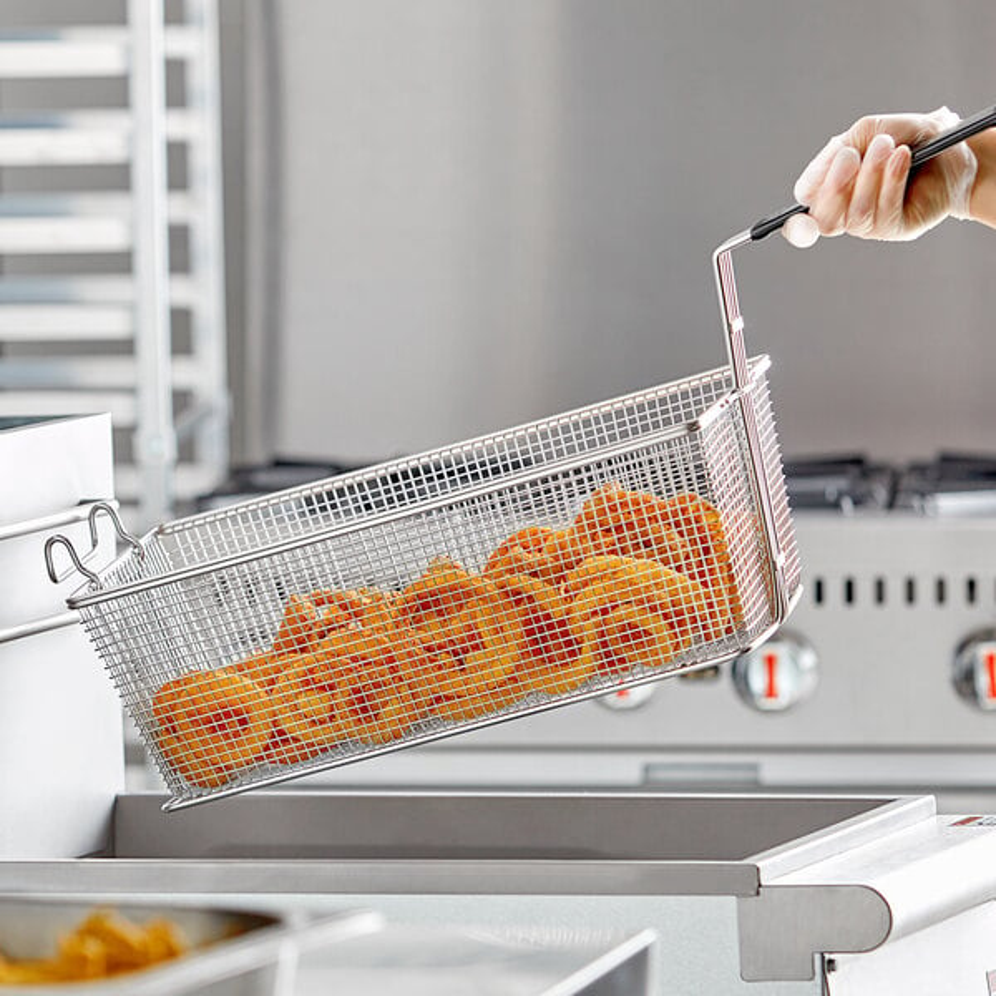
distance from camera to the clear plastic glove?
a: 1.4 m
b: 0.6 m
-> a
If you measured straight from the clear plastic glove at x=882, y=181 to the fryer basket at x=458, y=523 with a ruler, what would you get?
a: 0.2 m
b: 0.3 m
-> b
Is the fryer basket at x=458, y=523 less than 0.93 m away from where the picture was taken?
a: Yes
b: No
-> b
